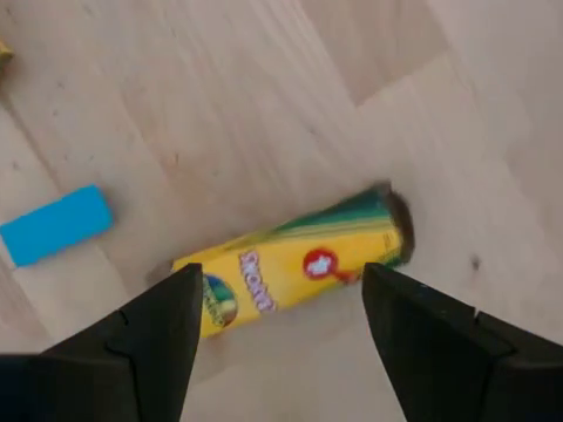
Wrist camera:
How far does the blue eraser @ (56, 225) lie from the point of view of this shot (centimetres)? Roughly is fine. 18
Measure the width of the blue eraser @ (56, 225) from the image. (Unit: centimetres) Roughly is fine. 2
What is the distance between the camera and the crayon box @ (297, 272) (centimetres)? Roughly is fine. 16
